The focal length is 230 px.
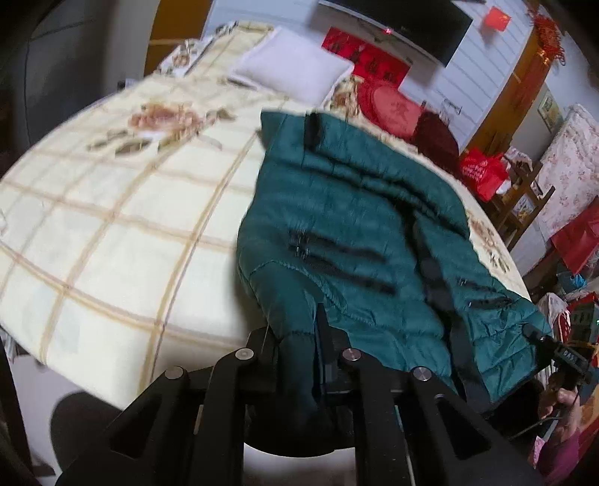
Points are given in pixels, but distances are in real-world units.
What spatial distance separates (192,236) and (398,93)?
1.30 m

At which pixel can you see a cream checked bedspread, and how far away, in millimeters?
[112,224], 183 millimeters

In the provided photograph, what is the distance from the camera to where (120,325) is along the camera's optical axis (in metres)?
0.14

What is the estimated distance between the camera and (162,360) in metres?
0.14

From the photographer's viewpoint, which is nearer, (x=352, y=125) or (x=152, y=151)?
(x=152, y=151)

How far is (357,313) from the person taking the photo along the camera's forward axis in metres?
0.17

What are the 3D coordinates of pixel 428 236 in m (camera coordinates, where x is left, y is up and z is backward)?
(-0.198, 0.022, -0.316)

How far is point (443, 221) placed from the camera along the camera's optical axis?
0.38 metres

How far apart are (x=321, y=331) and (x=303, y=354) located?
0.040ft

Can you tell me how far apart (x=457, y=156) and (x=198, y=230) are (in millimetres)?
1593

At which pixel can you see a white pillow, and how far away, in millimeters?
(292, 70), 657 millimeters

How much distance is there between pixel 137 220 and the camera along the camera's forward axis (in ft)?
0.65

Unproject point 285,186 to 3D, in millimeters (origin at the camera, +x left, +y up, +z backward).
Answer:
(18, 78, -271)

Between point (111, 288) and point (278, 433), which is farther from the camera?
point (111, 288)

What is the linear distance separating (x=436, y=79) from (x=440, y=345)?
1451 millimetres

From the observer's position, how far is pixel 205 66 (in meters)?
0.64

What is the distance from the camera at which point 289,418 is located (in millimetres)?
72

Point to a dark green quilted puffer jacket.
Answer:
(359, 209)

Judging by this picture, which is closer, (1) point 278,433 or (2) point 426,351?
(1) point 278,433

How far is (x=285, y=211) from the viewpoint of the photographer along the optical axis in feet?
0.79
